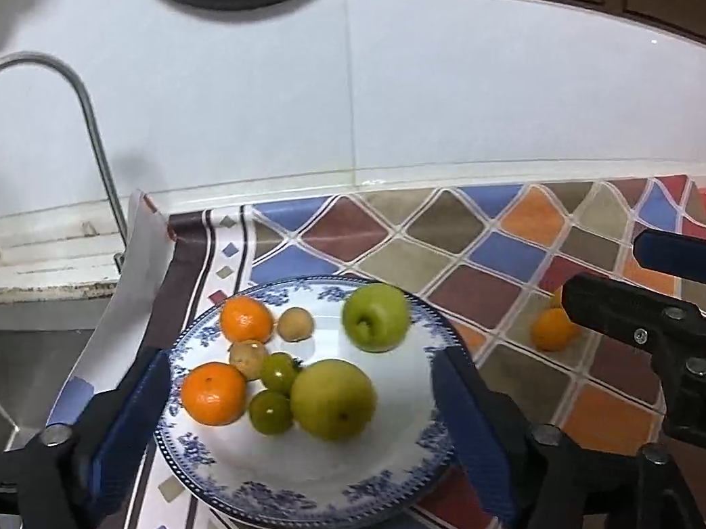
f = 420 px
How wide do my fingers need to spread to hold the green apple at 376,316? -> around 4.9 centimeters
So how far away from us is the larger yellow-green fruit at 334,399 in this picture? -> around 21.8 centimeters
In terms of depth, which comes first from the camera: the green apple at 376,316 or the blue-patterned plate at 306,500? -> the blue-patterned plate
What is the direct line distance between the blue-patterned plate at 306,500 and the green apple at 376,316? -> around 12.9 centimeters
